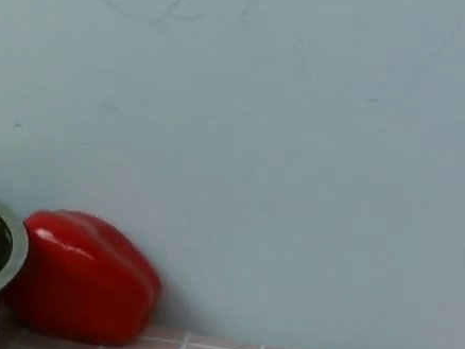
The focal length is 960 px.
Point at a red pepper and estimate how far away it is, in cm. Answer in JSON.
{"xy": [81, 277], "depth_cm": 55.9}
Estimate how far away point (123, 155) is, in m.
0.578
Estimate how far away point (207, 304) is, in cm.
61.3
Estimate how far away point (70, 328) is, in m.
0.577
